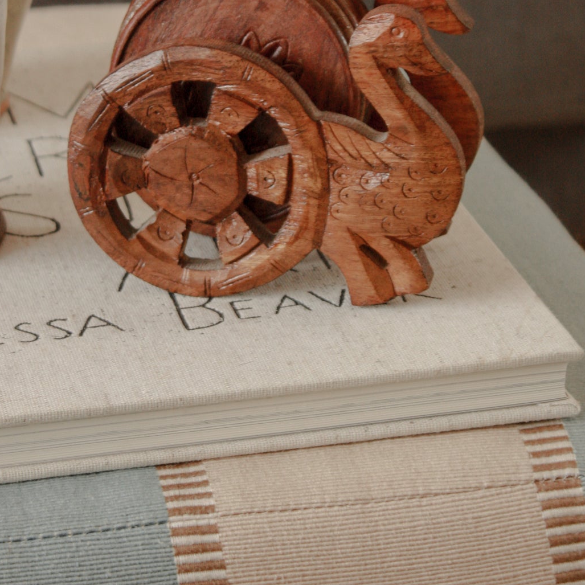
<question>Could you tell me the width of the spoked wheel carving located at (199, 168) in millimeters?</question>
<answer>86</answer>
